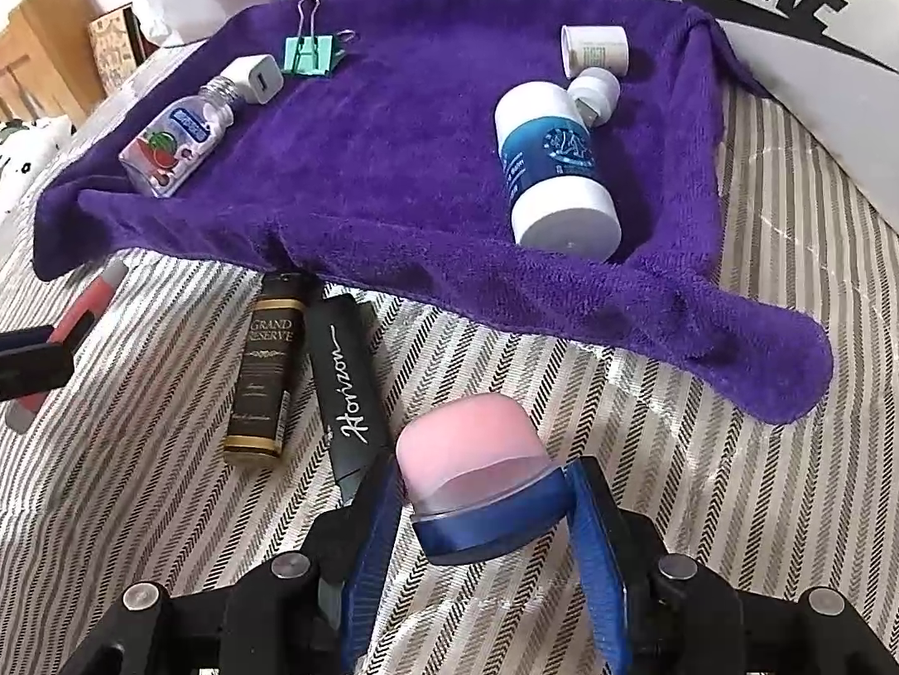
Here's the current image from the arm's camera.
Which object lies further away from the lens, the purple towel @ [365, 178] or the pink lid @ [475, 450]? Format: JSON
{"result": "purple towel"}
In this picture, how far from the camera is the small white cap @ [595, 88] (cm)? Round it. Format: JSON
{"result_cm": 20}
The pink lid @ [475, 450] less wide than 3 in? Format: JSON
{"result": true}
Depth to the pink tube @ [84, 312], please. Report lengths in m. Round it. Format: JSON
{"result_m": 0.16}
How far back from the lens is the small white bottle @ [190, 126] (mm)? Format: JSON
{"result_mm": 234}
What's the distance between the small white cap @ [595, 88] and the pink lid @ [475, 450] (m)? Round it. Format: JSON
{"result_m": 0.17}
